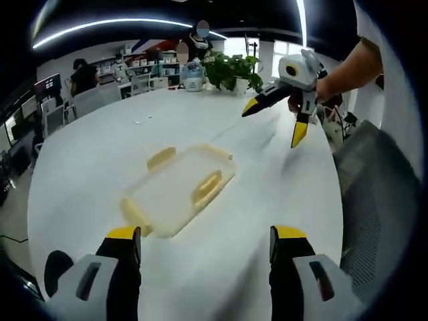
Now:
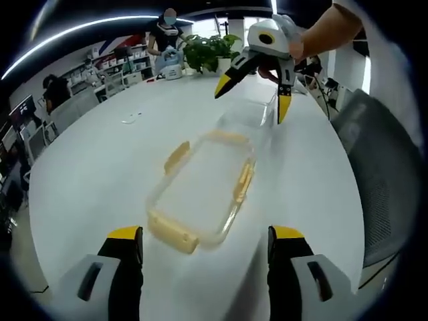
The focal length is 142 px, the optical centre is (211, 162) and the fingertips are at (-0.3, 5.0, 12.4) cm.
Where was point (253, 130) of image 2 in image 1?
[243, 149]
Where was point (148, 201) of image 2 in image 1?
[126, 191]
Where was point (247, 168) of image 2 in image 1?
[214, 179]
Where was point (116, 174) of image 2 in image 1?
[112, 164]
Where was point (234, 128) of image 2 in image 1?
[225, 144]
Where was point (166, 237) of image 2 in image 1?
[130, 219]
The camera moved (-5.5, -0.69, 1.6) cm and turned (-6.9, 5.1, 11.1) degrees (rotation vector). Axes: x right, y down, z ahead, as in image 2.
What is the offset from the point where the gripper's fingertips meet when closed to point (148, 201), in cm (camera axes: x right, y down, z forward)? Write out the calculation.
In image 1: (126, 191)
Lens distortion: too large to triangulate
Estimated depth ~ 17.4 cm
Right of the camera ~ -8.5 cm
Down from the camera ~ 5.3 cm
Offset = (right, down, depth) - fingertips = (-8.5, 5.3, 17.4) - (-0.3, 5.0, 12.4) = (-8.2, 0.3, 5.0) cm
Between the fingers? no
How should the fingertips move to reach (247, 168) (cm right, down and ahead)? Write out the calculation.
In image 1: (214, 179)
Lens distortion: small
With the camera's turn undone = (214, 179) rotated by (6.9, -5.1, -11.1) degrees = (203, 162)
Shift in x = 203 - 247 = -44 px
Pixels from centre = 203 - 211 = -8 px
Depth = (focal length * move right - pixels from centre * move ahead) / shift = (142 * (-5.5) - (-8) * 1.6) / (-44) = (-781 - (-12.8)) / (-44) = -768.2 / (-44) = 17.5 cm
Right of the camera ~ 4.6 cm
Down from the camera ~ 0.8 cm
Offset = (right, down, depth) - fingertips = (4.6, 0.8, 17.5) - (-0.3, 5.0, 12.4) = (4.9, -4.2, 5.1) cm
Between the fingers? no
